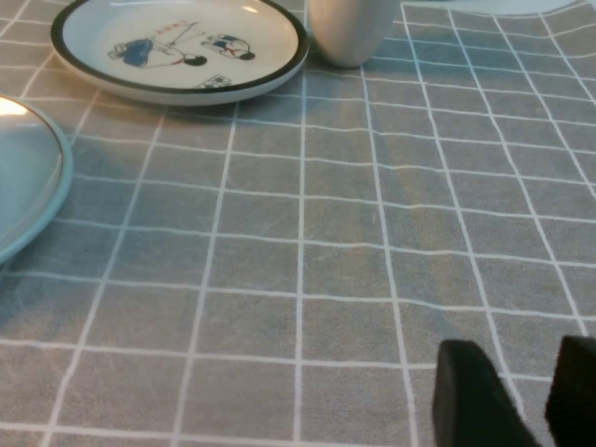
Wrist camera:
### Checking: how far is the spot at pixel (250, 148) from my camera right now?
It's roughly 36.9cm from the lens.

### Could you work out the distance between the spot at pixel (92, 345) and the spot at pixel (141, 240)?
Approximately 6.7cm.

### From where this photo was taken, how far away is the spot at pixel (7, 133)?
Roughly 33.0cm.

